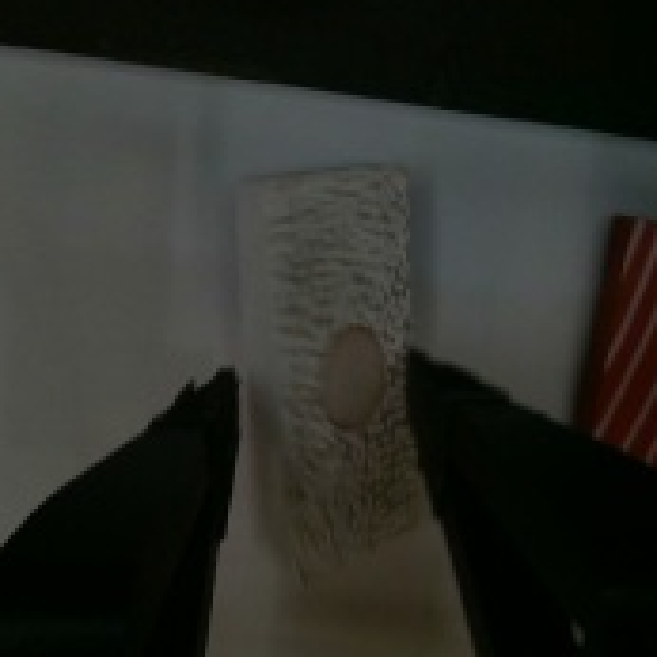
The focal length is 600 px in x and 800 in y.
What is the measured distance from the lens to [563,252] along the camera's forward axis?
0.163 meters

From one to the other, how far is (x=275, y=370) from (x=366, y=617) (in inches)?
2.52

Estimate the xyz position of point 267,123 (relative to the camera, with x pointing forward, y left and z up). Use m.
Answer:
(0.158, 0.016, 0.041)

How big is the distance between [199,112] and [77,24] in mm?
37

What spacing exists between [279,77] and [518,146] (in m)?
0.064

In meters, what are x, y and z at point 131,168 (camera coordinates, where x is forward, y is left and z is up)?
(0.161, 0.054, 0.033)

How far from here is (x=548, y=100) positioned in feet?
0.518

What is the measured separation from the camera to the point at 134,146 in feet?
0.524

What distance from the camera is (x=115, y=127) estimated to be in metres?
0.159

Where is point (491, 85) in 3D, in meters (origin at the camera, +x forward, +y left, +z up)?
(0.157, -0.042, 0.048)

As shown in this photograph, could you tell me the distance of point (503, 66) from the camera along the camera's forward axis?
0.157 meters

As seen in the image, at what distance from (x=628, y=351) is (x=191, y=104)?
0.125m

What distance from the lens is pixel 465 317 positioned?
16.6 centimetres

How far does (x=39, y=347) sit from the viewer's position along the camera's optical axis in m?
0.169

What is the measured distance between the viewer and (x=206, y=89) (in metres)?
0.157

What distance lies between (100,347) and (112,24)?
6.7cm

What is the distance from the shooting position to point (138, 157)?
160 millimetres

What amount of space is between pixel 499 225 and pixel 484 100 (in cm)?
2.5
